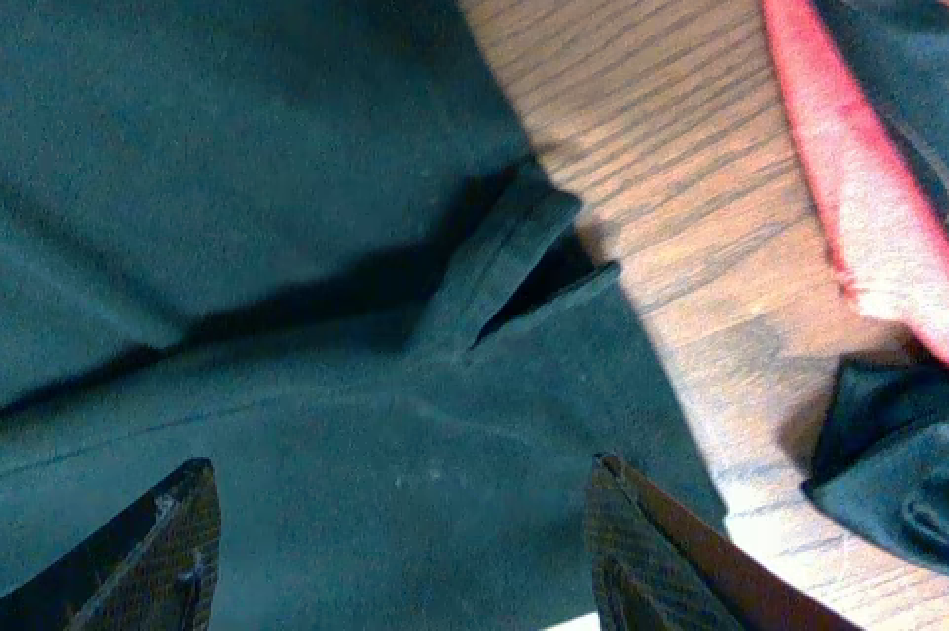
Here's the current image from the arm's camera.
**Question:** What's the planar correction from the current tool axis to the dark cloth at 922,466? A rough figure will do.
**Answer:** Right 15 cm, down 5 cm.

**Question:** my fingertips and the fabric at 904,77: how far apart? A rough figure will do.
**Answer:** Around 15 cm.

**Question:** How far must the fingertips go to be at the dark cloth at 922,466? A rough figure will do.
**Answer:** Around 17 cm.

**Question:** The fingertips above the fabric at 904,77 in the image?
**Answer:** No.

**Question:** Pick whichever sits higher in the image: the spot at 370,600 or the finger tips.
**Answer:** The finger tips.

